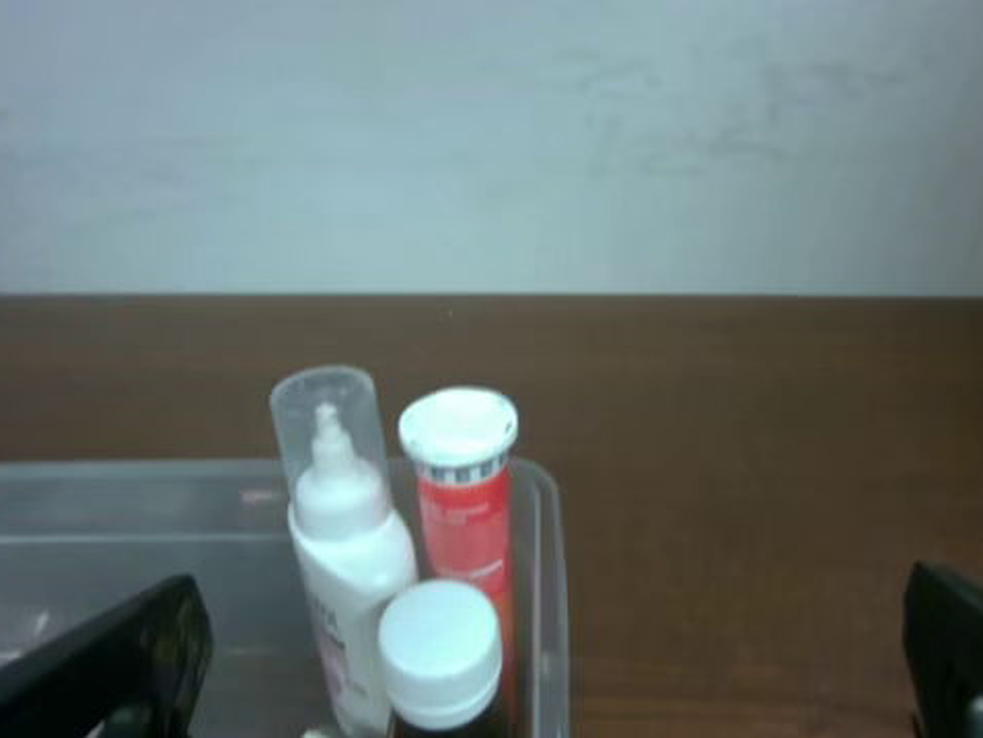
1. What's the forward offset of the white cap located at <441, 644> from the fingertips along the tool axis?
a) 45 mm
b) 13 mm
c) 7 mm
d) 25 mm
a
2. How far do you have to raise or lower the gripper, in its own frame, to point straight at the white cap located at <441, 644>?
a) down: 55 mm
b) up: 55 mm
a
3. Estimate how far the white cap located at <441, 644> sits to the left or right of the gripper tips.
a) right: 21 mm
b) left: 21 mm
b
